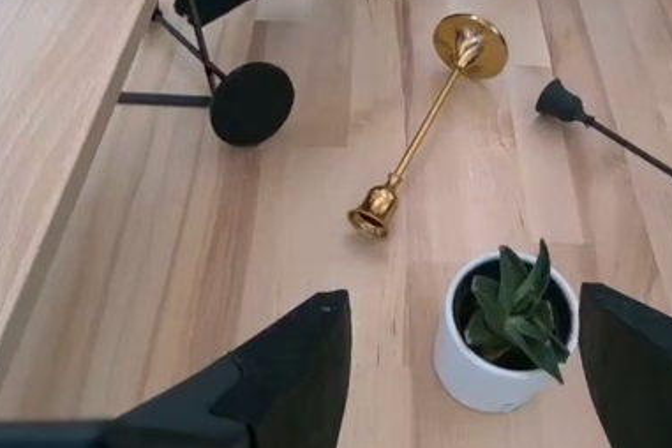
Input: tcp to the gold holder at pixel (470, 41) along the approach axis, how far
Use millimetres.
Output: 397 millimetres.
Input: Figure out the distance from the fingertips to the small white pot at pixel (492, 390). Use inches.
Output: 8.9 inches, roughly.
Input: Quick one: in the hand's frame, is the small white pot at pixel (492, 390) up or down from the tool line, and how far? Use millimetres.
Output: It's 146 millimetres down.
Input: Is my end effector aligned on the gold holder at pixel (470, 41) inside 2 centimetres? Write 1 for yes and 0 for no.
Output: 0
